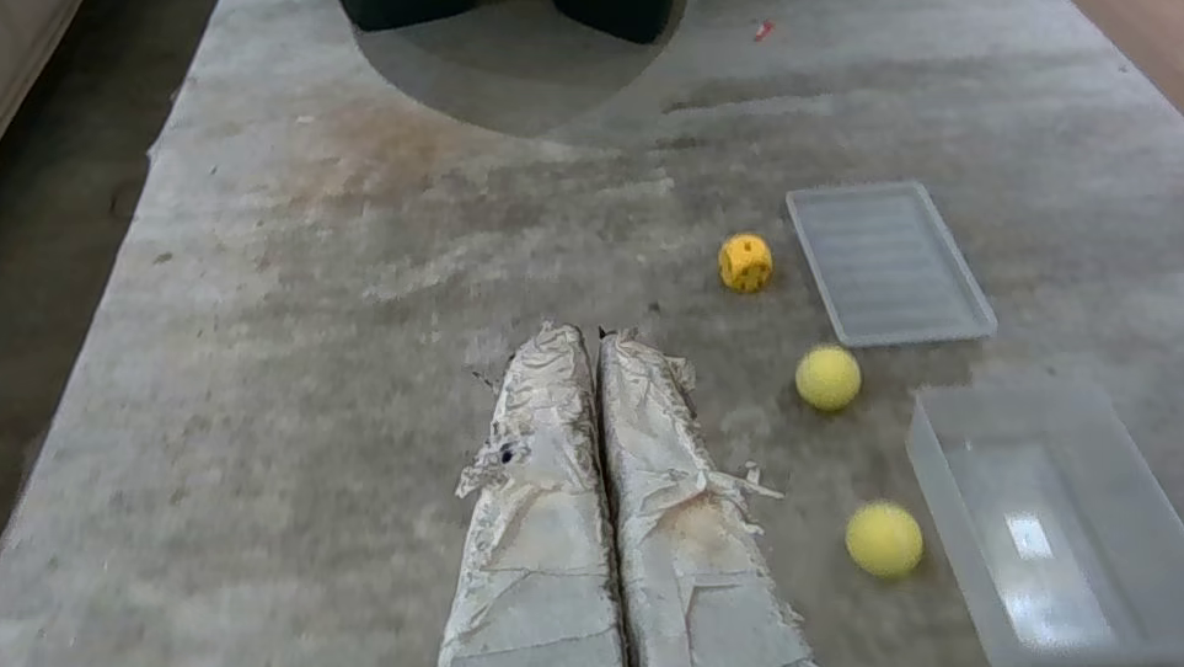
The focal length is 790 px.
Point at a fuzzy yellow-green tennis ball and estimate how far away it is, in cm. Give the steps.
Position in the image: (883, 528)
Endpoints: (884, 502), (884, 577)
Size in the image = 577 − 502 = 75 px
True size ≈ 6.9 cm
Distance from the camera = focal length × true size / size in the image = 790 × 6.9 / 75 = 72.7 cm
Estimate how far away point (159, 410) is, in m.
0.95
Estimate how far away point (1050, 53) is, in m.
1.25
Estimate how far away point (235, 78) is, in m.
1.38
